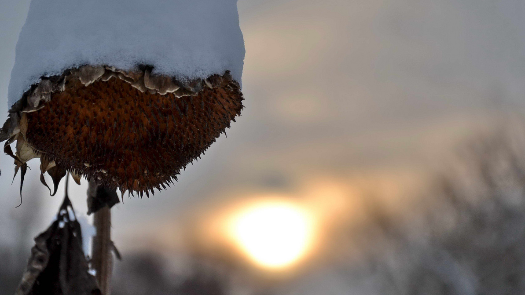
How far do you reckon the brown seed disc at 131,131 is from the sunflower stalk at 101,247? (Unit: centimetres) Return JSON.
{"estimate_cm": 13.5}
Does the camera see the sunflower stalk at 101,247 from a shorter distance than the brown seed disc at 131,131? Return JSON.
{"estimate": false}
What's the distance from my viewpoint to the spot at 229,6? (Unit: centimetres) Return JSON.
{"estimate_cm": 38.5}
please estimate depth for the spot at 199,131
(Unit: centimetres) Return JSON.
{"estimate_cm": 40.1}
